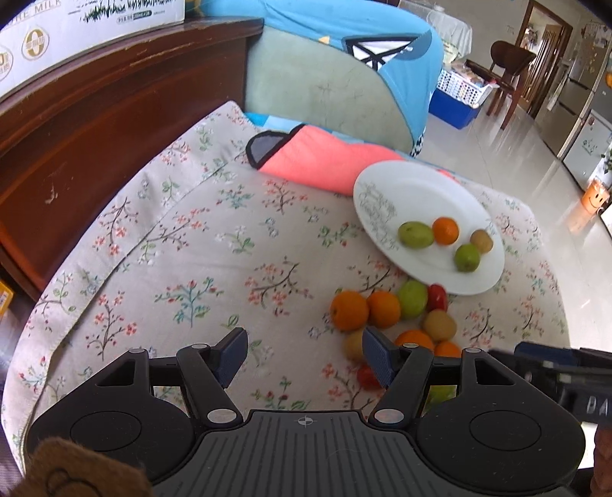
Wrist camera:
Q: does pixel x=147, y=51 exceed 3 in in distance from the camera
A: Yes.
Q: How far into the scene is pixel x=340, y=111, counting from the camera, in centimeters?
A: Looks like 43 cm.
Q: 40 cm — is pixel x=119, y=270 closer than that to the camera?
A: Yes.
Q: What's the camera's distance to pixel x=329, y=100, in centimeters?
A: Close to 42 cm.
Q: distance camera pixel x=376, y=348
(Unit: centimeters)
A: It's 11 cm away.
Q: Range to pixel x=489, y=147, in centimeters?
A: It's about 143 cm away.
